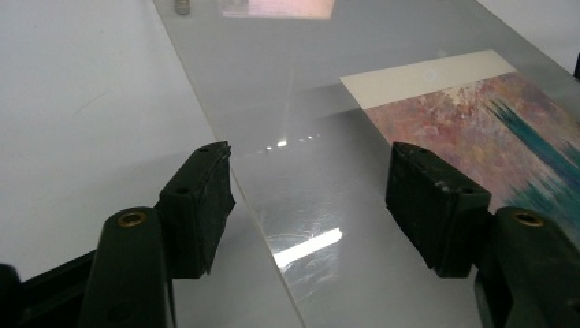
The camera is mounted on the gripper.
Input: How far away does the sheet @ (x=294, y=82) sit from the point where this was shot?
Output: Roughly 16.7 cm.
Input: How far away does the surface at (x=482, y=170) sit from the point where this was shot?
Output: Roughly 13.0 cm.
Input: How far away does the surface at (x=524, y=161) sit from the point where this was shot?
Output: Roughly 14.0 cm.
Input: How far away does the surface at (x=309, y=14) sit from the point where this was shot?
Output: Roughly 19.5 cm.
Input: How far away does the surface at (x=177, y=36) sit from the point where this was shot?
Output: Roughly 15.5 cm.
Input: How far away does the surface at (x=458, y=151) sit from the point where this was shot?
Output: Roughly 13.3 cm.
